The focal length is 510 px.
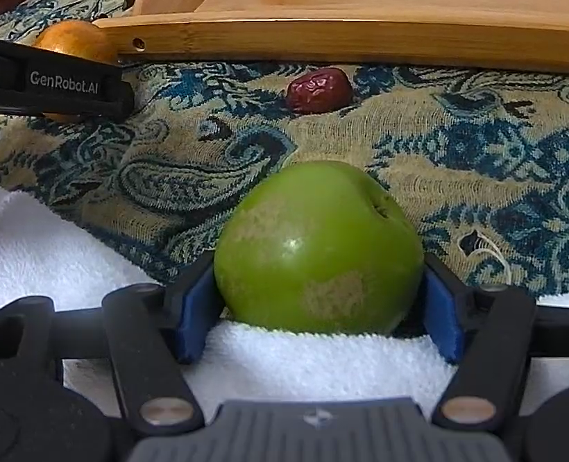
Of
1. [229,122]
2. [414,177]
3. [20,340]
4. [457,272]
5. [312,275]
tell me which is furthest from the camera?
[229,122]

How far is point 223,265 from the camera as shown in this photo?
12.0 centimetres

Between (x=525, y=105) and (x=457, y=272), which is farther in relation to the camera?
(x=525, y=105)

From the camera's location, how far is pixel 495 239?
0.169m

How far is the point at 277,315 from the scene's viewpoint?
0.112m

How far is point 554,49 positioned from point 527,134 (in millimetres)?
50

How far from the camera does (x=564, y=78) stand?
8.32 inches

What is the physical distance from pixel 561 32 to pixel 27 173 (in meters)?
0.260

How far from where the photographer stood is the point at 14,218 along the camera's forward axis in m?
0.171

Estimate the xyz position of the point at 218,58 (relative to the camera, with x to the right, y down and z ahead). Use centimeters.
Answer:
(-3.6, -9.0, 26.1)

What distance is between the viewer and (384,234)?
0.371 ft

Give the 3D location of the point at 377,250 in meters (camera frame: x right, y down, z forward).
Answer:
(0.020, 0.004, 0.111)

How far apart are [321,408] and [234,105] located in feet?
0.609

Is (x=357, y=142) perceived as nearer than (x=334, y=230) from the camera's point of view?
No

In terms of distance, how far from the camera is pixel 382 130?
0.208 m

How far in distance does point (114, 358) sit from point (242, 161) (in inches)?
5.64

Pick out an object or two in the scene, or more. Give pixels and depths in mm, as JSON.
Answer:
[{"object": "green apple", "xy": [320, 248], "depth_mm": 109}, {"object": "patterned cloth", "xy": [535, 148], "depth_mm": 187}, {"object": "loose red date", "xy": [318, 90], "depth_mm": 213}]

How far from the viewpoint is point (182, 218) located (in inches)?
7.58
